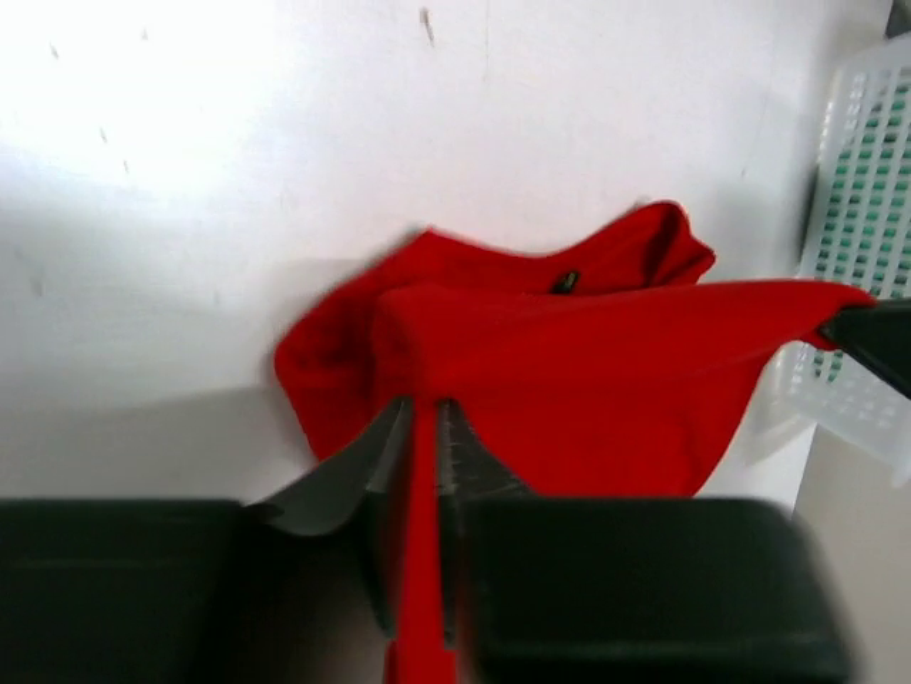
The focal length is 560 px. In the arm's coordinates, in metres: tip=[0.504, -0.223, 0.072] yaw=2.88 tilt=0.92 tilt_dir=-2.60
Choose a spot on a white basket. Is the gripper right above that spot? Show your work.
White basket: pixel (859, 238)
Going straight down, the gripper lands at: (332, 369)
Offset right in the image ≈ 0.418 m
Offset up in the image ≈ 0.023 m
Image right, in the arm's axes = (cos(yaw), sin(yaw)) = (cos(2.88), sin(2.88)) = (-0.966, 0.259)
Image up, in the arm's axes = (-sin(yaw), cos(yaw)) = (-0.259, -0.966)
Move = offset right · image right + offset up · image up = 0.418 · (-0.966, 0.259) + 0.023 · (-0.259, -0.966) = (-0.410, 0.086) m
Target = tip + move = (0.504, -0.223) + (-0.410, 0.086) = (0.094, -0.137) m
Length of the move = √((-0.410)² + 0.086²) = 0.419 m
Lined up (within 0.02 m)? 0.419 ≥ 0.02, so no
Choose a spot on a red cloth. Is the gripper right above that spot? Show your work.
Red cloth: pixel (605, 409)
Going straight down, the gripper lands at: (332, 369)
Offset right in the image ≈ 0.151 m
Offset up in the image ≈ -0.052 m
Image right, in the arm's axes = (cos(yaw), sin(yaw)) = (cos(2.88), sin(2.88)) = (-0.966, 0.259)
Image up, in the arm's axes = (-sin(yaw), cos(yaw)) = (-0.259, -0.966)
Move = offset right · image right + offset up · image up = 0.151 · (-0.966, 0.259) + (-0.052) · (-0.259, -0.966) = (-0.132, 0.089) m
Target = tip + move = (0.504, -0.223) + (-0.132, 0.089) = (0.372, -0.134) m
Length of the move = √((-0.132)² + 0.089²) = 0.159 m
Lined up (within 0.02 m)? 0.159 ≥ 0.02, so no
